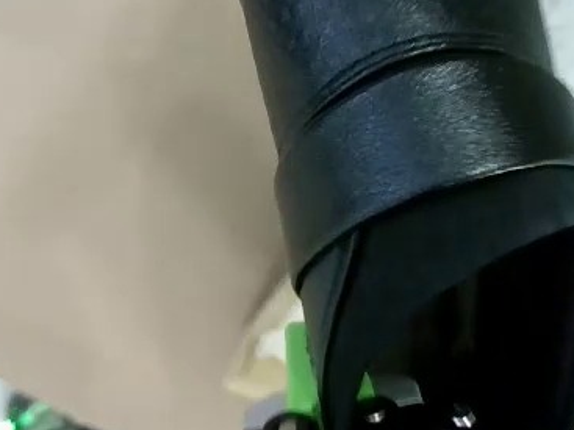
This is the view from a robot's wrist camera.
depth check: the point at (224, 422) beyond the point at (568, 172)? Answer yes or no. yes
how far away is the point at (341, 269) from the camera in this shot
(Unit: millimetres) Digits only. 95
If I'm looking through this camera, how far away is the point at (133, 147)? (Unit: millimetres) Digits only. 415
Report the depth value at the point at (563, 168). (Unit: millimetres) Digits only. 90
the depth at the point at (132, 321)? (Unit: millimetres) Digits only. 475
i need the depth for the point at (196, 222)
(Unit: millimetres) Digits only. 436
